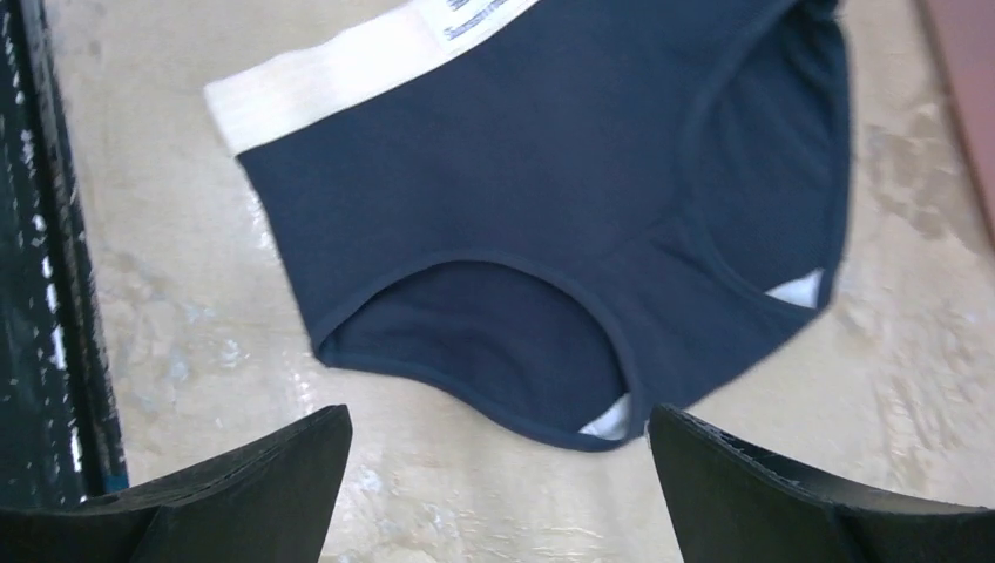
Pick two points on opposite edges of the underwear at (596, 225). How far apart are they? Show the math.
Actual size ≈ 28.1 cm
Opposite edges: (271, 225), (845, 225)
Size in pixels = 845 - 271 = 574 px
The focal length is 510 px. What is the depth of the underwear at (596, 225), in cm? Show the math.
Distance = focal length · actual size / size in pixels = 510 · 28.1 / 574 = 25.0 cm
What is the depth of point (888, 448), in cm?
25.4
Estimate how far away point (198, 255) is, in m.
0.23
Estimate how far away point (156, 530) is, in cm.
6.2
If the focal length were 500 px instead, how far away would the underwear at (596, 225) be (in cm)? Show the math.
Distance = focal length · actual size / size in pixels = 500 · 28.1 / 574 = 24.5 cm
